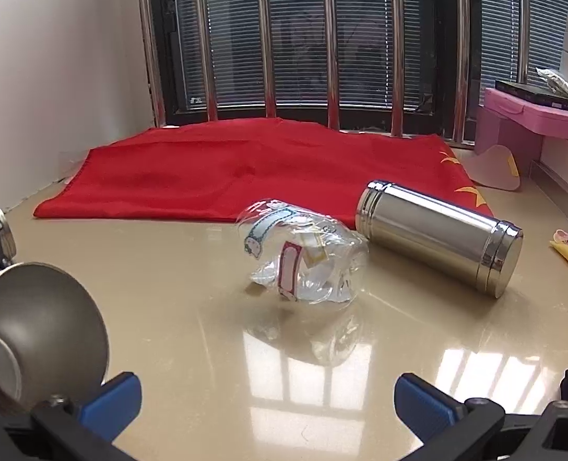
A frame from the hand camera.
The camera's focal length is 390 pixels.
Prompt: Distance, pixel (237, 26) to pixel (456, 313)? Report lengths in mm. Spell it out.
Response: Seven hundred twenty-five millimetres

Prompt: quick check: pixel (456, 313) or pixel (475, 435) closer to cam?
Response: Pixel (475, 435)

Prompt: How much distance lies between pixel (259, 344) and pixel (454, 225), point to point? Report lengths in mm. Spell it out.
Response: One hundred eighty millimetres

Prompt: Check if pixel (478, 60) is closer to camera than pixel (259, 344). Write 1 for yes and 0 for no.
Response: 0

